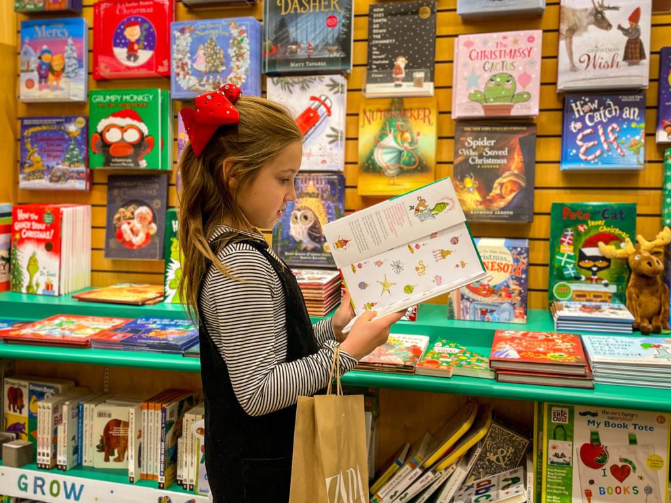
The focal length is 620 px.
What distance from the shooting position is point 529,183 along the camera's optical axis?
2387 mm

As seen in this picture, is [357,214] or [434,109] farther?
[434,109]

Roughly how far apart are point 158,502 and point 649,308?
1.96 meters

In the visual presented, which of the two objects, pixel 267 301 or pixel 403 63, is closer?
pixel 267 301

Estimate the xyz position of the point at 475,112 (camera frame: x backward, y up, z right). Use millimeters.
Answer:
(-2398, 540, 545)

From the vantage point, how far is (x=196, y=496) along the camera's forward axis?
234cm

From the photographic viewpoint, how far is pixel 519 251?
7.63ft

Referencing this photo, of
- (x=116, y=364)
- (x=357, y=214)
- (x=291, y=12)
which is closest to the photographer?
(x=357, y=214)

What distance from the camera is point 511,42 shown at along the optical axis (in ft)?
7.72

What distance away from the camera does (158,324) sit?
2.41m

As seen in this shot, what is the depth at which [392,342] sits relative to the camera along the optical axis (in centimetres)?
219

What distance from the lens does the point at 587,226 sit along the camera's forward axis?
2.35 m

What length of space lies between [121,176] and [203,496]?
1.48 meters

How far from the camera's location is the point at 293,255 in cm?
264

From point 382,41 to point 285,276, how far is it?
143 cm

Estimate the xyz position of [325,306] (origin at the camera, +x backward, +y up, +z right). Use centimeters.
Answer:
(-234, -21, -4)

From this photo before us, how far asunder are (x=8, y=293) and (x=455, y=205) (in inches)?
88.2

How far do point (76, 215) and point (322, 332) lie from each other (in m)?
1.64

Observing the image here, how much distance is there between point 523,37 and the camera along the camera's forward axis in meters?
2.34

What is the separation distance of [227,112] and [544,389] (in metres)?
1.20

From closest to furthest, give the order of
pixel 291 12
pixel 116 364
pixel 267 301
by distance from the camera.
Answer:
pixel 267 301
pixel 116 364
pixel 291 12

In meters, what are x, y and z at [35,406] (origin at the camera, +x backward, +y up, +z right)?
(-2.76, -0.69, -1.34)

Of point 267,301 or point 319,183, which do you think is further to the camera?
point 319,183
